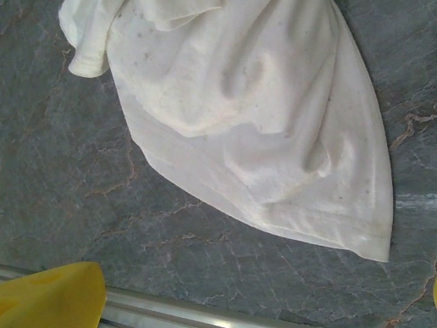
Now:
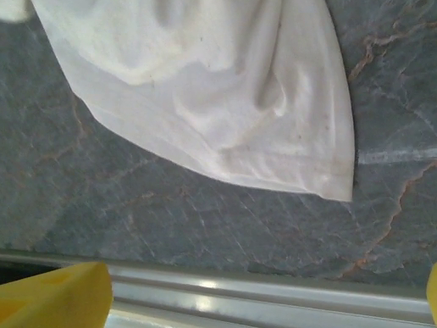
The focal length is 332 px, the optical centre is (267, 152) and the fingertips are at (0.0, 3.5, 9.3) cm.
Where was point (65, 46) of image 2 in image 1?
[132, 100]
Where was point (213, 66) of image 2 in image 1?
[265, 129]
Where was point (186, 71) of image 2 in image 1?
[238, 130]
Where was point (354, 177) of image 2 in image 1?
[391, 239]
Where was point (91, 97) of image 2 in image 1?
[148, 144]
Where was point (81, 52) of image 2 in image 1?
[146, 108]
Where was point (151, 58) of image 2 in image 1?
[209, 119]
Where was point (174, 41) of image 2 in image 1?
[232, 107]
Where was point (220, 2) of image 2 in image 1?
[279, 80]
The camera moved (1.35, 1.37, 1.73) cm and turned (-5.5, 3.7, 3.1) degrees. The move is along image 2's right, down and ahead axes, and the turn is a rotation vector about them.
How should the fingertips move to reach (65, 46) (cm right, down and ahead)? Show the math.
Match in image 1: (132, 100)
Lens distortion: small
Without the rotation = (132, 100) rotated by (5.5, -3.7, -3.1) degrees = (100, 73)
Shift in x = 100 - 65 = 35 px
Pixels from centre = 100 - 267 = -167 px
Depth = (focal length * move right - pixels from centre * move ahead) / shift = (332 * 1.35 - (-167) * 1.73) / 35 = (448.2 - (-288.91)) / 35 = 737.11 / 35 = 21.1 cm
Right of the camera ≈ -13.0 cm
Down from the camera ≈ -6.8 cm
From the fingertips = (right, down, depth) - fingertips = (-13.0, -6.8, 21.1) - (0.0, 3.5, 9.3) = (-13.0, -10.3, 11.8) cm
Is that point where the fingertips would close? no
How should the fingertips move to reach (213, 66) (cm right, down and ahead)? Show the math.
Match in image 1: (265, 129)
Lens distortion: small
Without the rotation = (265, 129) rotated by (5.5, -3.7, -3.1) degrees = (241, 97)
Shift in y = 97 - 66 = 31 px
Pixels from centre = 97 - 152 = -55 px
Depth = (focal length * move down - pixels from centre * move ahead) / shift = (332 * 1.37 - (-55) * 1.73) / 31 = (454.84 - (-95.15)) / 31 = 549.99 / 31 = 17.7 cm
Right of the camera = (x - centre x) * depth / focal length = (213 - 267) * 17.7 / 332 = -2.9 cm
Down from the camera = (y - centre y) * depth / focal length = (66 - 152) * 17.7 / 332 = -4.6 cm
From the fingertips = (right, down, depth) - fingertips = (-2.9, -4.6, 17.7) - (0.0, 3.5, 9.3) = (-2.9, -8.1, 8.4) cm
Is that point where the fingertips would close? no
